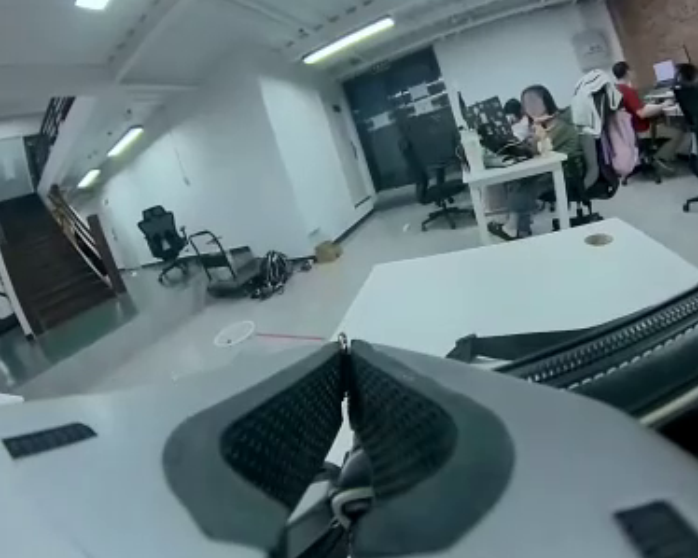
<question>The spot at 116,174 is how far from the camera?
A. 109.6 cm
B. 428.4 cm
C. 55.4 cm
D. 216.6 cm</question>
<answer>B.</answer>
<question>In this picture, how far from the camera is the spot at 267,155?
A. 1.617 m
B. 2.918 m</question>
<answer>B.</answer>
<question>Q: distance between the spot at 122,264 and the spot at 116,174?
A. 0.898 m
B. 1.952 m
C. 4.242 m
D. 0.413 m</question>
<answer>B.</answer>
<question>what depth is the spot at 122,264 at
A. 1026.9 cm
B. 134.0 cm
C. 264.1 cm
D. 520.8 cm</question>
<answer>D.</answer>
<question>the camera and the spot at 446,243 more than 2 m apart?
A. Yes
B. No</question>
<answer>A.</answer>
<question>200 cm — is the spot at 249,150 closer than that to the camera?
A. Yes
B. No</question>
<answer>B.</answer>
